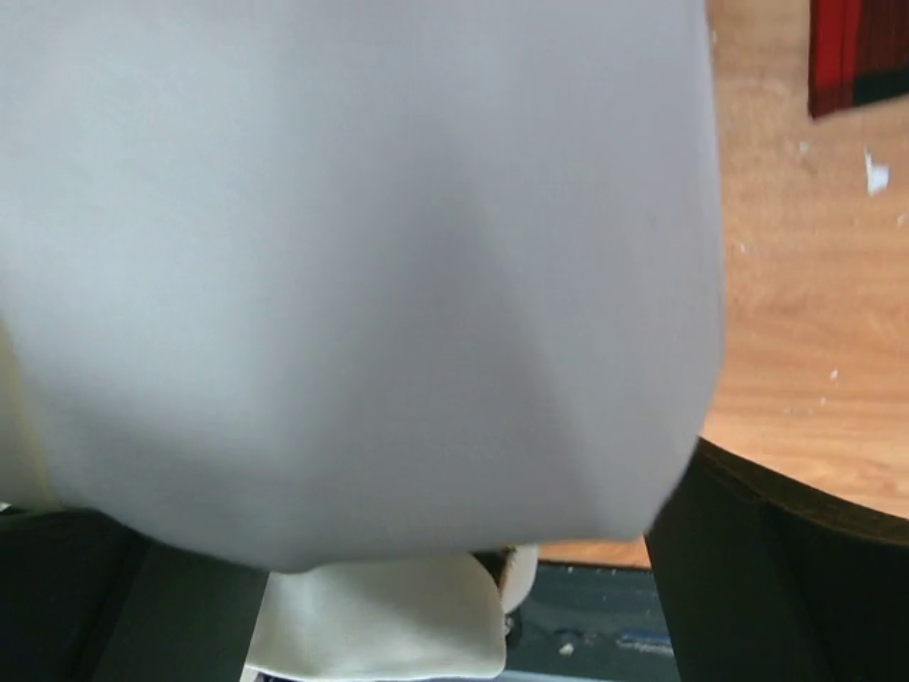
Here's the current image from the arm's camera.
With respect to the fingers, the red cloth near (x=859, y=36) is located on the right.
The forward offset of the red cloth near (x=859, y=36) from the gripper's fingertips along the gripper's pointing direction is 10.7 cm.
